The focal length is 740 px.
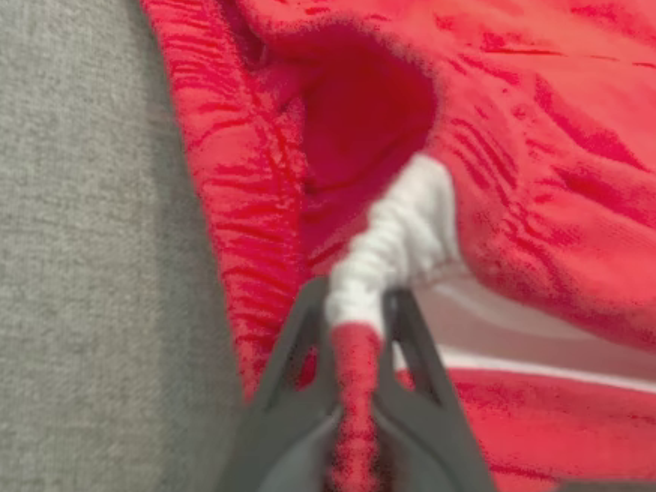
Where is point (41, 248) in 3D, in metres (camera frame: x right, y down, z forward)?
(-0.048, 0.000, 0.122)

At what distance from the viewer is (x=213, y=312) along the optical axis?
0.135 meters

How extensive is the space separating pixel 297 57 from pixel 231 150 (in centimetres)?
2.8

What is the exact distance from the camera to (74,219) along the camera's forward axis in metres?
0.128

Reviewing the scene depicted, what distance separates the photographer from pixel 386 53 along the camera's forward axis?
0.139 m

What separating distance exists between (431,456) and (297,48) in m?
0.103

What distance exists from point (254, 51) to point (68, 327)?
0.244 ft

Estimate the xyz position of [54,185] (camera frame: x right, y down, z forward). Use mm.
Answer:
(-47, -11, 128)

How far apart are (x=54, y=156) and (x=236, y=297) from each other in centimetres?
4.2

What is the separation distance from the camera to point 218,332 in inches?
5.23

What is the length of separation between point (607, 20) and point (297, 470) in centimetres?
24.3

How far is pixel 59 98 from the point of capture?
5.41 inches

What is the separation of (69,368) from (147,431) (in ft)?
0.053

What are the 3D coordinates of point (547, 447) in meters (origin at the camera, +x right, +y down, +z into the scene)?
(0.041, 0.038, 0.136)

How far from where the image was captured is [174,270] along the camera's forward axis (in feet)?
0.437

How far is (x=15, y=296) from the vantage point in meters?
0.116

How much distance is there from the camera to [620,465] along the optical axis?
0.147m

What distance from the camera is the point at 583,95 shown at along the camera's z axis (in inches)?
8.07
